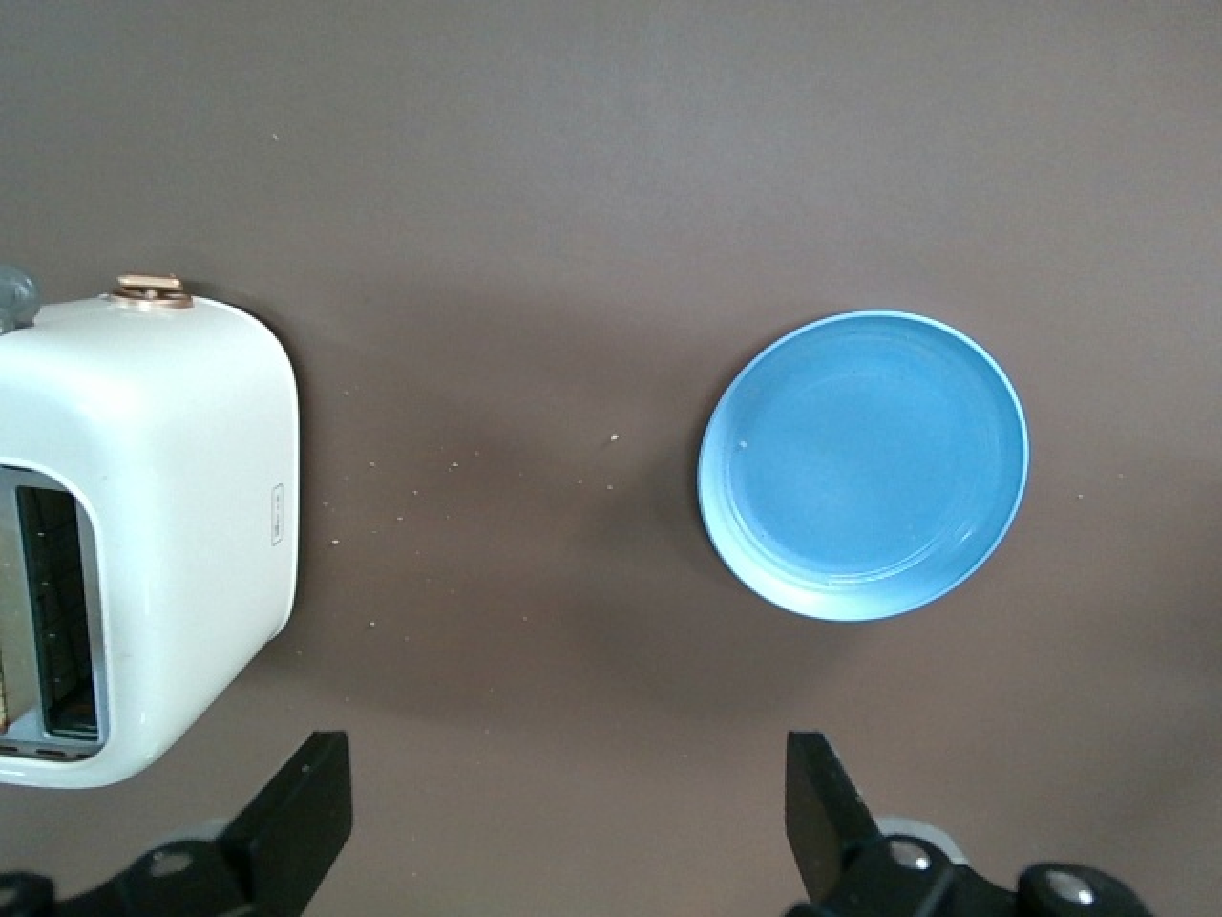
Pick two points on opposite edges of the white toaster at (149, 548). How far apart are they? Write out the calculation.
Physical size ≈ 24.9 cm
Edges: (149, 277), (149, 763)
Size in the image = 763 - 277 = 486 px
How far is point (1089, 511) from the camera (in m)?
0.48
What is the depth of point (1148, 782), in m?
0.55
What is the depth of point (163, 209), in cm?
42.6
